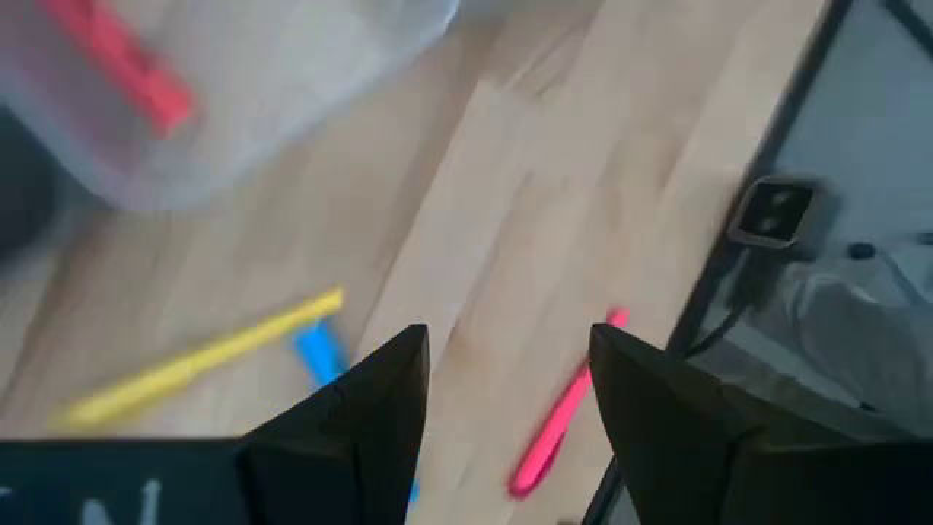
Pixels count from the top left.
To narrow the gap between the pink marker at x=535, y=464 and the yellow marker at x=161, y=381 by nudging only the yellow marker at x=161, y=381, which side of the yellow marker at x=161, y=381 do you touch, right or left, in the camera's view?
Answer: left
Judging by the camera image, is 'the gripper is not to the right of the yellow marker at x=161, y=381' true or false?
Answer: false
